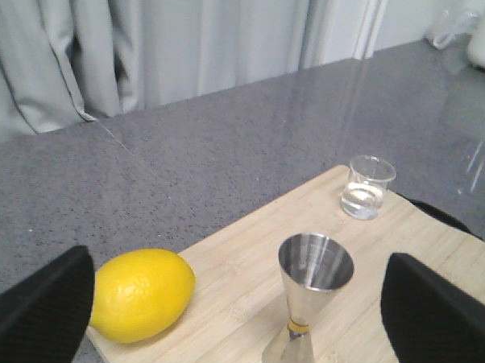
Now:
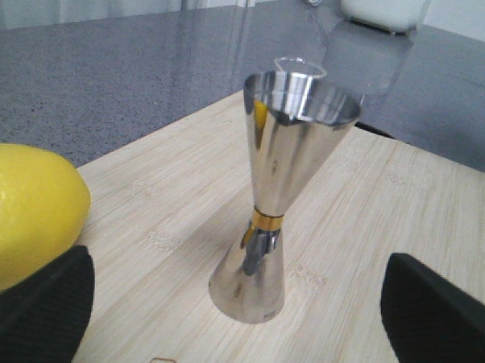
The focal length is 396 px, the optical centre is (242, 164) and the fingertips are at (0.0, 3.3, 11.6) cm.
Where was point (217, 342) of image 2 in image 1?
out of view
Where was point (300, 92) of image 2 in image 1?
[316, 262]
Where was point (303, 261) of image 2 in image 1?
[336, 347]
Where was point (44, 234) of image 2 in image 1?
[165, 309]
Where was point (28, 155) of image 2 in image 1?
[158, 261]
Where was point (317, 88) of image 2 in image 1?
[327, 256]
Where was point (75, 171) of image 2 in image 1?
[186, 264]
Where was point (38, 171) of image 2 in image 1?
[163, 273]
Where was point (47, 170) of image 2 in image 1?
[170, 271]
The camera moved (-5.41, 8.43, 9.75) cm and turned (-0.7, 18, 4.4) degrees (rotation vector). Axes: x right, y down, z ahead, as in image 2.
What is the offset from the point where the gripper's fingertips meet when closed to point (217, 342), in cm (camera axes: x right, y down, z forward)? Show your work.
Same point in image 1: out of view, so can't triangulate
Estimated depth ≈ 18.8 cm
Right of the camera = (x - centre x) · depth / focal length = (217 - 242) · 18.8 / 396 = -1.2 cm
Down from the camera = (y - centre y) · depth / focal length = (342 - 164) · 18.8 / 396 = 8.5 cm
From the fingertips = (right, down, depth) - fingertips = (-1.2, 8.5, 18.8) - (0.0, 3.3, 11.6) = (-1.2, 5.2, 7.2) cm
Is that point where the fingertips would close? no
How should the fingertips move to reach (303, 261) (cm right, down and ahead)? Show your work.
Same point in image 1: (336, 347)
Lens distortion: small
Without the rotation = (336, 347) rotated by (0.7, -18, -4.4) degrees = (223, 333)
Shift in x = 223 - 303 = -80 px
Pixels from centre = 223 - 242 = -19 px
Depth = (focal length · move right - pixels from centre · move ahead) / shift = (396 · (-5.41) - (-19) · 9.75) / (-80) = (-2142.36 - (-185.25)) / (-80) = -1957.11 / (-80) = 24.5 cm
Right of the camera = (x - centre x) · depth / focal length = (303 - 242) · 24.5 / 396 = 3.8 cm
Down from the camera = (y - centre y) · depth / focal length = (261 - 164) · 24.5 / 396 = 6.0 cm
From the fingertips = (right, down, depth) - fingertips = (3.8, 6.0, 24.5) - (0.0, 3.3, 11.6) = (3.8, 2.7, 12.9) cm
Is that point where the fingertips would close? no
